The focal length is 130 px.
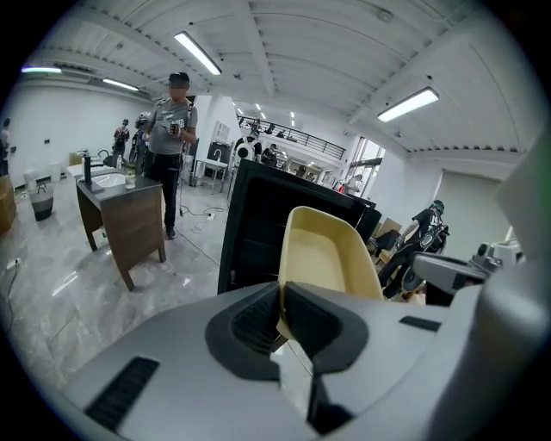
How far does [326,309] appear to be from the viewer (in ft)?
0.20

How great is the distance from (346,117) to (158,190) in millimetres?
3659

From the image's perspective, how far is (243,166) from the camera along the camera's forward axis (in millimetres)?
284

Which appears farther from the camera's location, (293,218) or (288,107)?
(288,107)

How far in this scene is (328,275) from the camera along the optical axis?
157 millimetres

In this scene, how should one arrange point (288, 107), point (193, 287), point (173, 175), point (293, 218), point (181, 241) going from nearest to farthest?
1. point (293, 218)
2. point (193, 287)
3. point (173, 175)
4. point (181, 241)
5. point (288, 107)

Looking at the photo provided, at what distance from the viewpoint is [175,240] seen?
1291 millimetres

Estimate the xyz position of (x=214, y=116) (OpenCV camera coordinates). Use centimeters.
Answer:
(-165.6, -274.1, 271.4)

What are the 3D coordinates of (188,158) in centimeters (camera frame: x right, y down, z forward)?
(-236.8, -164.6, 286.7)

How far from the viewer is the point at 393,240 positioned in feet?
7.41

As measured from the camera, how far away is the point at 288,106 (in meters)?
2.49

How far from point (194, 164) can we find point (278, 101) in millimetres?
2705

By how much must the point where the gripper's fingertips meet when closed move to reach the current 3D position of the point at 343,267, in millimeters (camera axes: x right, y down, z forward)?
(84, 14, 55)

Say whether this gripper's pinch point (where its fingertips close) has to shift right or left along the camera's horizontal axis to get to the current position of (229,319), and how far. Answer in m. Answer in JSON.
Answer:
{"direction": "left", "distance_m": 0.033}

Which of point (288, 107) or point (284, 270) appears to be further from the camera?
point (288, 107)

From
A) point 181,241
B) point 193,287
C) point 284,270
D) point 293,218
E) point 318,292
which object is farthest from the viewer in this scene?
point 181,241

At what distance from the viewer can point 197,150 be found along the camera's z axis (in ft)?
9.40

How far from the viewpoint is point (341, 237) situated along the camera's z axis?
185 mm

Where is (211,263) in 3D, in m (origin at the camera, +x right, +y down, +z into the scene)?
(-0.684, 0.451, 1.230)

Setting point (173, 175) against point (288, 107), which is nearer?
point (173, 175)

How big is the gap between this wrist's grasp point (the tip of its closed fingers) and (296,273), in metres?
0.04

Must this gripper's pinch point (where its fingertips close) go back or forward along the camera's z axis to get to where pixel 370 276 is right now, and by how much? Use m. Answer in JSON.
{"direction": "forward", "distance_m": 0.026}

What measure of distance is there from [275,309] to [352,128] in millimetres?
3647

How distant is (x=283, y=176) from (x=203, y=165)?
147.84 inches

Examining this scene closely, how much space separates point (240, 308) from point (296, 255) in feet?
0.35

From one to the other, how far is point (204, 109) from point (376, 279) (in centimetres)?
449.8

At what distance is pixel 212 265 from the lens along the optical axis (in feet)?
3.95
